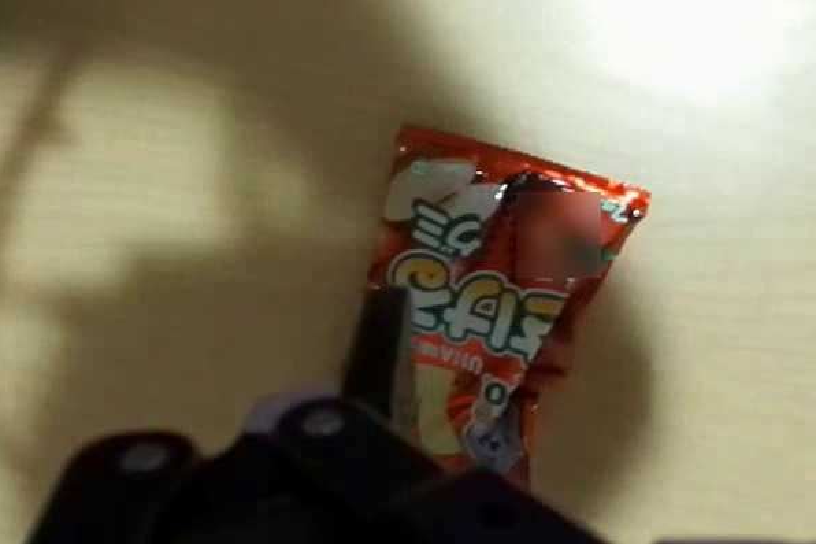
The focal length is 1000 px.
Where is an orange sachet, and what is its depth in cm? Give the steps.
Pixel: (486, 311)
Opposite edges: (368, 275), (576, 336)
Size in pixels = √((576 − 368)² + (336 − 275)²) = 217 px
Real size ≈ 8.8 cm
Distance = focal length × real size / size in pixels = 1000 × 8.8 / 217 = 40.6 cm
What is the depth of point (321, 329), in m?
0.41
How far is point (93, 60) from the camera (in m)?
0.40
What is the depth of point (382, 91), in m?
0.40
